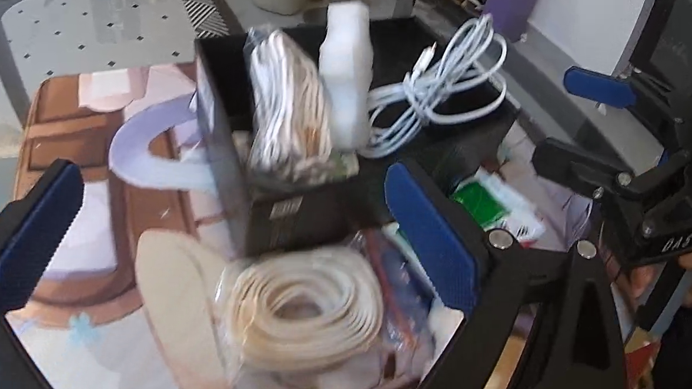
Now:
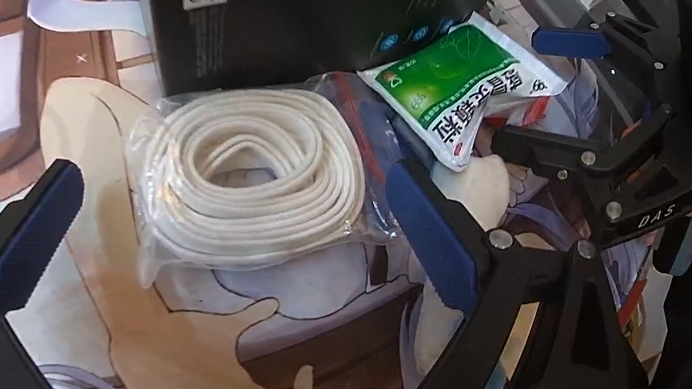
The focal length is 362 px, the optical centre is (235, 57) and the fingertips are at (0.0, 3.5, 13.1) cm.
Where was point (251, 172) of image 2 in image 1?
[301, 306]
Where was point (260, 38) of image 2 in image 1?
[317, 223]
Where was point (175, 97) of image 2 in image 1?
[251, 258]
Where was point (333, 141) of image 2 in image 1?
[361, 288]
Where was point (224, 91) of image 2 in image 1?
[286, 252]
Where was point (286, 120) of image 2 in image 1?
[330, 274]
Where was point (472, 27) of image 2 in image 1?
[477, 183]
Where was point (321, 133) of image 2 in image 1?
[353, 282]
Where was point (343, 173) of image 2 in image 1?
[367, 309]
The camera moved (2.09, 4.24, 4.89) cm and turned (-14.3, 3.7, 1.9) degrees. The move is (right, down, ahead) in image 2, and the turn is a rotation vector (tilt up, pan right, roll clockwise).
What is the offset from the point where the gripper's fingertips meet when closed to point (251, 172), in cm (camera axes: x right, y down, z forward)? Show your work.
Same point in image 1: (301, 306)
Lens distortion: too large to triangulate
Depth ≈ 13.2 cm
Right of the camera = (x − centre x) × depth ÷ focal length = (251 − 235) × 13.2 ÷ 362 = 0.6 cm
Down from the camera = (y − centre y) × depth ÷ focal length = (172 − 57) × 13.2 ÷ 362 = 4.2 cm
Offset = (right, down, depth) − fingertips = (0.6, 4.2, 13.2) − (0.0, 3.5, 13.1) = (0.6, 0.7, 0.1) cm
Would closing now pinch that exact spot? yes
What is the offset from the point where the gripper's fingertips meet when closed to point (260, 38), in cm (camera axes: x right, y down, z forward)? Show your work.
Same point in image 1: (317, 223)
Lens distortion: too large to triangulate
Depth ≈ 12.1 cm
Right of the camera = (x − centre x) × depth ÷ focal length = (260 − 235) × 12.1 ÷ 362 = 0.8 cm
Down from the camera = (y − centre y) × depth ÷ focal length = (38 − 57) × 12.1 ÷ 362 = -0.6 cm
Offset = (right, down, depth) − fingertips = (0.8, -0.6, 12.1) − (0.0, 3.5, 13.1) = (0.8, -4.1, -1.0) cm
Would closing now pinch that exact spot? no
